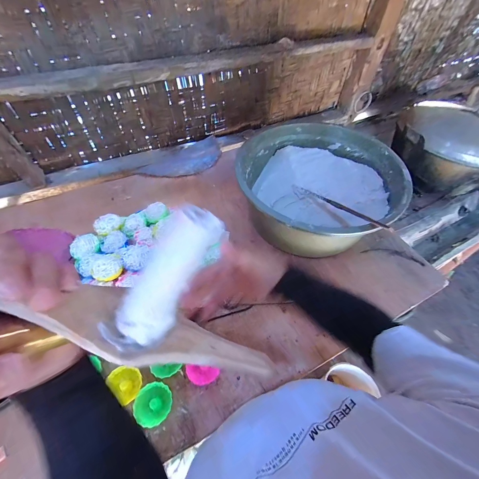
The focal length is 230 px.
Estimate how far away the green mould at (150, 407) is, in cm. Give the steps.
Edge pixels: (152, 382), (152, 428)
Physical span ≈ 7.9 cm
Span in the image = 428 − 382 = 46 px
Distance from the camera = focal length × physical span ÷ span in the image = 230 × 7.9 ÷ 46 = 39.5 cm
